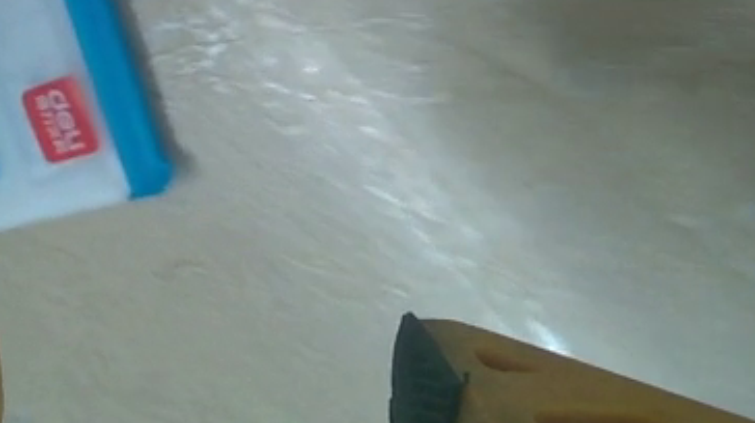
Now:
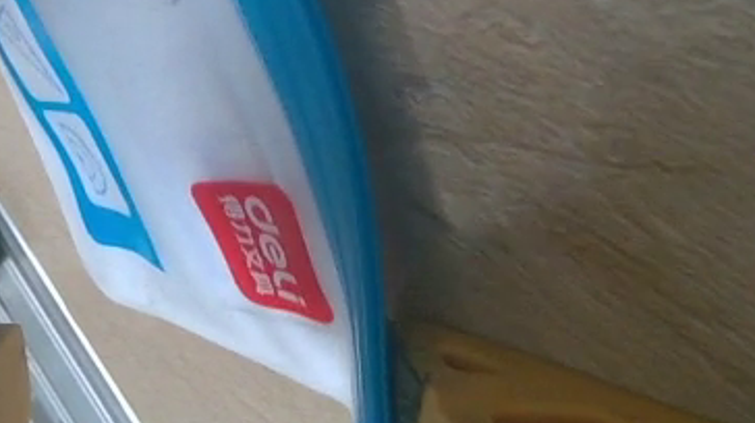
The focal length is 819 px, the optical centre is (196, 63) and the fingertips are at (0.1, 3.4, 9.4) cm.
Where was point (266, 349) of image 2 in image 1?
[57, 200]
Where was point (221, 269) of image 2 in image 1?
[34, 151]
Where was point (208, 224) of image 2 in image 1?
[29, 120]
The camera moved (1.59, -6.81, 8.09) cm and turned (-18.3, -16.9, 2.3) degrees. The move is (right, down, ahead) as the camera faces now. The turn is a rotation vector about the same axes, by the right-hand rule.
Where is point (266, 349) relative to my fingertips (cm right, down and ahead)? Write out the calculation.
Same point in image 1: (57, 200)
Lens distortion: small
Corrected for the turn = (57, 200) rotated by (18.3, 16.9, -2.3) degrees = (303, -65)
Disparity in y = -65 − 349 = -414 px
Pixels from centre = -65 − 63 = -128 px
Depth = (focal length × move down − pixels from centre × move ahead) ÷ disparity = (819 × (-6.81) − (-128) × 8.09) ÷ (-414) = (-5577.39 − (-1035.52)) ÷ (-414) = -4541.87 ÷ (-414) = 11.0 cm
Right of the camera = (x − centre x) × depth ÷ focal length = (266 − 196) × 11.0 ÷ 819 = 0.9 cm
Down from the camera = (y − centre y) × depth ÷ focal length = (349 − 63) × 11.0 ÷ 819 = 3.8 cm
From the fingertips = (right, down, depth) − fingertips = (0.9, 3.8, 11.0) − (0.1, 3.4, 9.4) = (0.8, 0.4, 1.6) cm
Between the fingers? maybe
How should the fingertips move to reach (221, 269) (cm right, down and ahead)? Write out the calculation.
Same point in image 1: (34, 151)
Lens distortion: small
Corrected for the turn = (34, 151) rotated by (18.3, 16.9, -2.3) degrees = (278, -113)
Disparity in y = -113 − 269 = -382 px
Pixels from centre = -113 − 63 = -176 px
Depth = (focal length × move down − pixels from centre × move ahead) ÷ disparity = (819 × (-6.81) − (-176) × 8.09) ÷ (-382) = (-5577.39 − (-1423.84)) ÷ (-382) = -4153.55 ÷ (-382) = 10.9 cm
Right of the camera = (x − centre x) × depth ÷ focal length = (221 − 196) × 10.9 ÷ 819 = 0.3 cm
Down from the camera = (y − centre y) × depth ÷ focal length = (269 − 63) × 10.9 ÷ 819 = 2.7 cm
From the fingertips = (right, down, depth) − fingertips = (0.3, 2.7, 10.9) − (0.1, 3.4, 9.4) = (0.2, -0.7, 1.5) cm
Between the fingers? no
